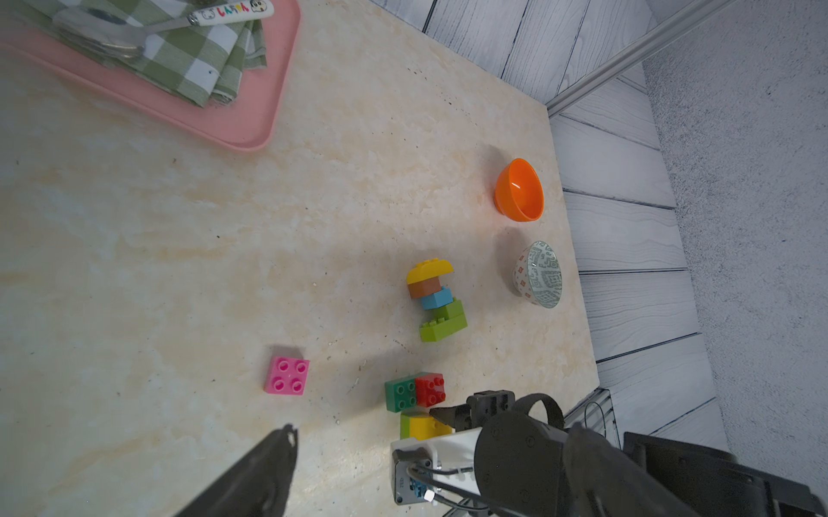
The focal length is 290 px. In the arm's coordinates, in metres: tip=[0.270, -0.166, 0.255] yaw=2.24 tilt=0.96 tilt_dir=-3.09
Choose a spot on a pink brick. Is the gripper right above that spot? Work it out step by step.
Pink brick: at (289, 370)
Going straight down, the gripper lands at: (267, 385)
Error right in the image ≈ 0.017 m
Error up in the image ≈ 0.012 m
Image right, in the arm's axes = (cos(yaw), sin(yaw)) = (cos(2.24), sin(2.24)) = (-0.620, 0.784)
Image up, in the arm's axes = (-sin(yaw), cos(yaw)) = (-0.784, -0.620)
Move = error right × image right + error up × image up = 0.017 × (-0.620, 0.784) + 0.012 × (-0.784, -0.620) = (-0.020, 0.006) m
Target = tip + move = (0.270, -0.166) + (-0.020, 0.006) = (0.250, -0.160) m
Distance to move = √((-0.020)² + 0.006²) = 0.021 m
Lined up (within 0.02 m)? 0.021 ≥ 0.02, so no
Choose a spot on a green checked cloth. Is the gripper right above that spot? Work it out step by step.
Green checked cloth: at (194, 60)
Going straight down, the gripper lands at: (267, 385)
Error right in the image ≈ -0.096 m
Error up in the image ≈ 0.270 m
Image right, in the arm's axes = (cos(yaw), sin(yaw)) = (cos(2.24), sin(2.24)) = (-0.620, 0.784)
Image up, in the arm's axes = (-sin(yaw), cos(yaw)) = (-0.784, -0.620)
Move = error right × image right + error up × image up = -0.096 × (-0.620, 0.784) + 0.270 × (-0.784, -0.620) = (-0.152, -0.243) m
Target = tip + move = (0.270, -0.166) + (-0.152, -0.243) = (0.118, -0.409) m
Distance to move = √((-0.152)² + (-0.243)²) = 0.287 m
Lined up (within 0.02 m)? 0.287 ≥ 0.02, so no
